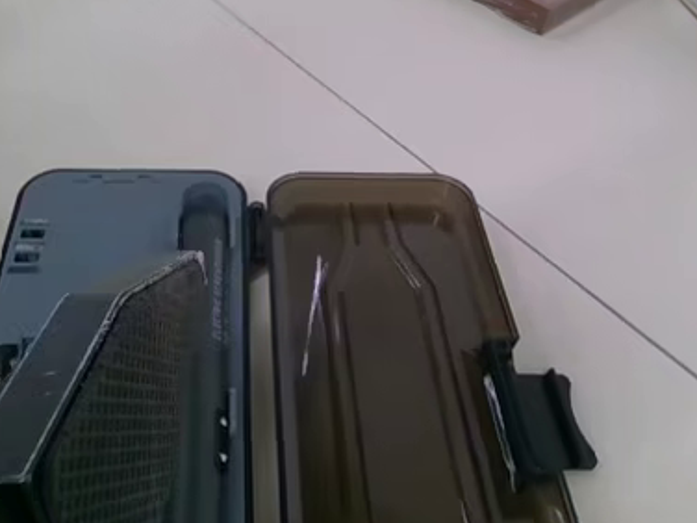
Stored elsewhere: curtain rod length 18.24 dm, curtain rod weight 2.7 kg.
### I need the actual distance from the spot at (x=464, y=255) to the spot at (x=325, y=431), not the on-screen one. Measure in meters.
about 0.091 m

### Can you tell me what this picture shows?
An open hinged case with a blue-grey half and a see-through brownish half lies on a pale surface crossed by a thin dark line, with a dark mesh-sided object at the lower left and part of a brown object at the top edge.

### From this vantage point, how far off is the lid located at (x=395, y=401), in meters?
about 0.227 m

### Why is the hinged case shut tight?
It isn't shut; the case is lying open.

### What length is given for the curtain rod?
The curtain rod's length is given as 18.24 dm.

